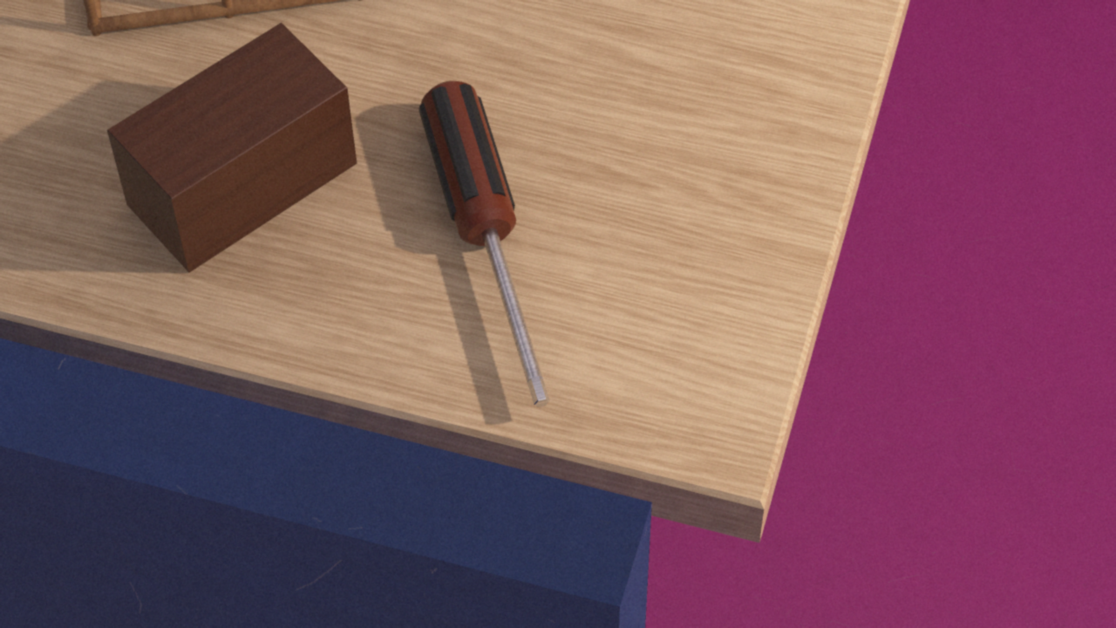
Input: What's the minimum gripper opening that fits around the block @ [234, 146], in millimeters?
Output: 63
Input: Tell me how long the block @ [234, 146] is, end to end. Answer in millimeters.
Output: 97
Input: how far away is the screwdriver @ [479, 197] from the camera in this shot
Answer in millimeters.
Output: 924
